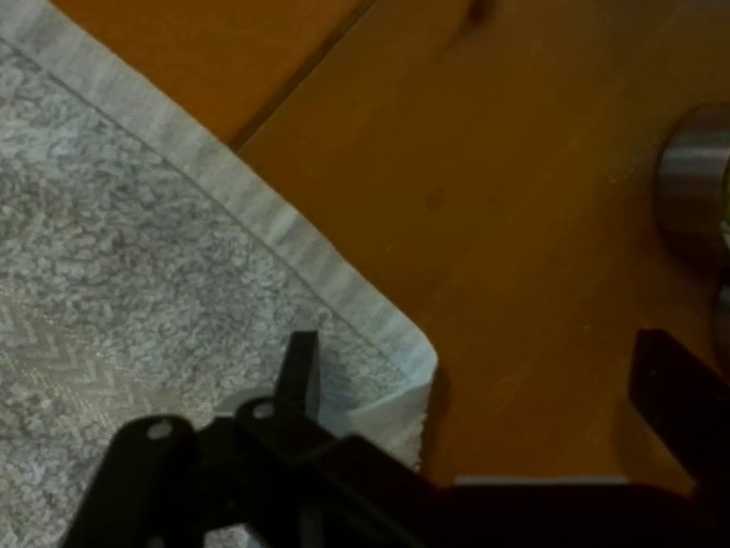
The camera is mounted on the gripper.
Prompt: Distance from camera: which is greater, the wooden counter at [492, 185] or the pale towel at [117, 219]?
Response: wooden counter

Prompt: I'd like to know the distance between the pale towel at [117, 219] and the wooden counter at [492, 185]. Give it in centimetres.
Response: 10.8

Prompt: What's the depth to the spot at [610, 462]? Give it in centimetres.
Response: 21.9

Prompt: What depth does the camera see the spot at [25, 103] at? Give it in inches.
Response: 5.2

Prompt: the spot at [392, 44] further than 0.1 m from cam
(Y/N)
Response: Y

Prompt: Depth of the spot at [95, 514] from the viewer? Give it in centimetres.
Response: 8.8

